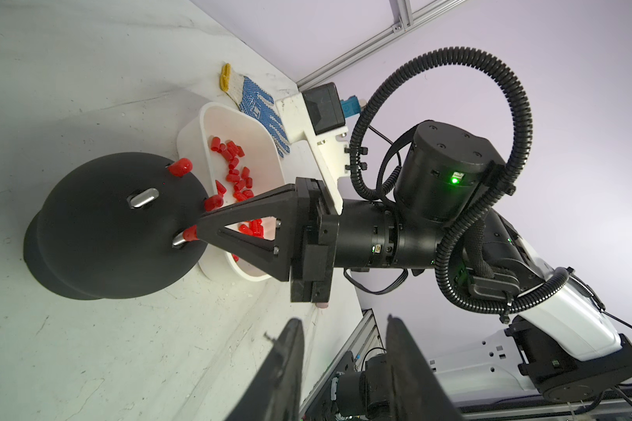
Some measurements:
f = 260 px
Which of the white tray at (190, 135) and the silvery screw at (177, 242) is closer to the fingertips?
Answer:
The silvery screw
